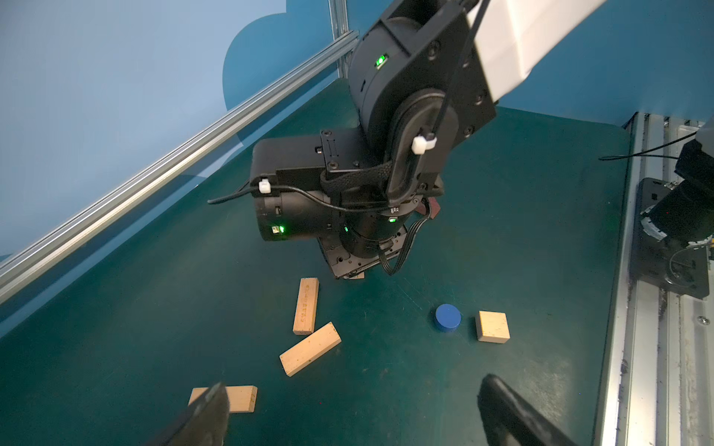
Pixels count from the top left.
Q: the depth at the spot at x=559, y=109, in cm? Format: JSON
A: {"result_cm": 56.3}
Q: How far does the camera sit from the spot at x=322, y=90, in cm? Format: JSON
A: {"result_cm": 73.5}
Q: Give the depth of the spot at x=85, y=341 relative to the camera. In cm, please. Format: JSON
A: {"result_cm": 36.6}
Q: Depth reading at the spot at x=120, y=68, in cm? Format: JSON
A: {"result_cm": 39.7}
